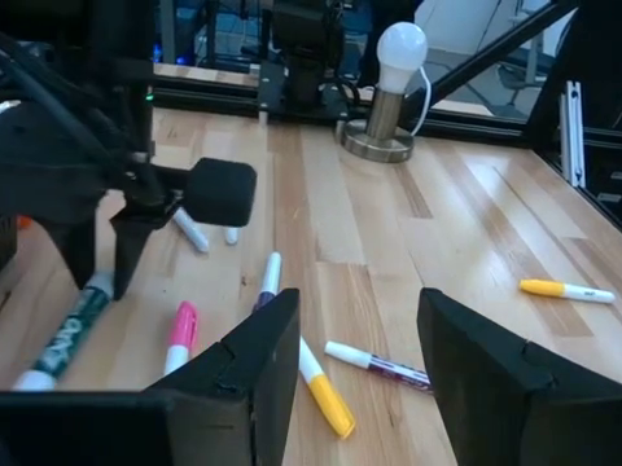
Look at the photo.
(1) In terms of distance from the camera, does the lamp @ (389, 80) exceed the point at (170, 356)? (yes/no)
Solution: Yes.
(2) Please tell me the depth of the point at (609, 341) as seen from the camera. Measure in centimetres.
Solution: 32.4 centimetres from the camera.
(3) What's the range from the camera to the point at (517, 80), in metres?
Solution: 3.016 metres or so.
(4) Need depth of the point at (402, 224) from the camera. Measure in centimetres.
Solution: The camera is 41.7 centimetres from the point at (402, 224).
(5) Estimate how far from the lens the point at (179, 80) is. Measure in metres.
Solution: Depth: 0.606 metres.
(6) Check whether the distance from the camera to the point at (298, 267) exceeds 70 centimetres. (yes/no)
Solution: No.
